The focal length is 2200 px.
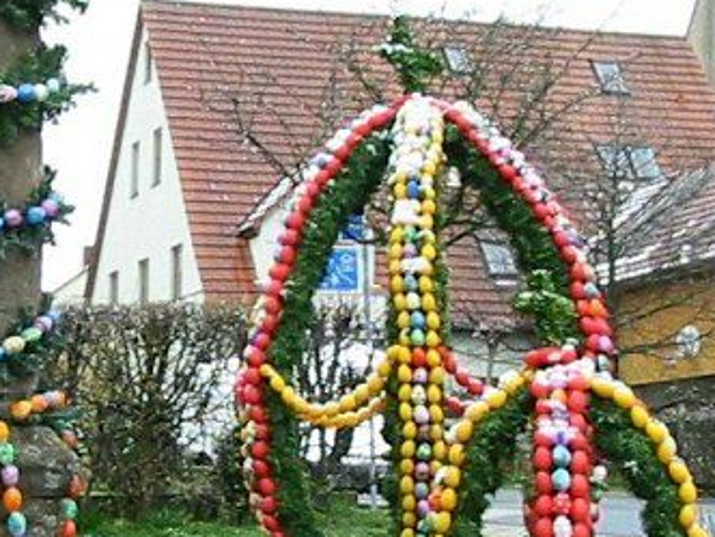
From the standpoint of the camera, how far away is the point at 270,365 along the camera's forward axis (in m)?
9.29

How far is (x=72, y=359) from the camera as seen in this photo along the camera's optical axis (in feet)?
63.7

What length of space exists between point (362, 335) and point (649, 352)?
1643cm

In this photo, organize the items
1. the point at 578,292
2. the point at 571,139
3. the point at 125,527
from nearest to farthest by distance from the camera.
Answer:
the point at 578,292, the point at 125,527, the point at 571,139

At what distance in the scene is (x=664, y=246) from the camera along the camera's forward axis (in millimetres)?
36389

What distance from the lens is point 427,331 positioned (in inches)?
359

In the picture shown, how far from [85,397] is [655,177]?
16.0 m

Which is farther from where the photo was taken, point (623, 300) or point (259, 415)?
point (623, 300)

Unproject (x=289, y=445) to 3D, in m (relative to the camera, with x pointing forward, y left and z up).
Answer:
(9.31, 0.28, -0.74)

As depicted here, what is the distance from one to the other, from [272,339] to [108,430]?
10.4m

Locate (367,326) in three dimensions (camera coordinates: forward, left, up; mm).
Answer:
(20151, -84, -528)

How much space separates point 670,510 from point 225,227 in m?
29.4

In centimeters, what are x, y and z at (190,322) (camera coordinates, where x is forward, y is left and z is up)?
(1981, 150, -48)

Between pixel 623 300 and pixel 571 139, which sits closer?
pixel 571 139

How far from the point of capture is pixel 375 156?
9510 millimetres

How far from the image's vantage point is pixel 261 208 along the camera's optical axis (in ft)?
111

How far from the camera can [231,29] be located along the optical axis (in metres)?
38.7

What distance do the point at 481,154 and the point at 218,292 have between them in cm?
2621

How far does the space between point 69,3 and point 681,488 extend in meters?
2.63

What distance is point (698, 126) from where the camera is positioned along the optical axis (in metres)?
39.6

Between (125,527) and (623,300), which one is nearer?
(125,527)

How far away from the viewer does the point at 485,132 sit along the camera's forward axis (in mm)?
9210

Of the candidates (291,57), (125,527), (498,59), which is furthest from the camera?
(291,57)
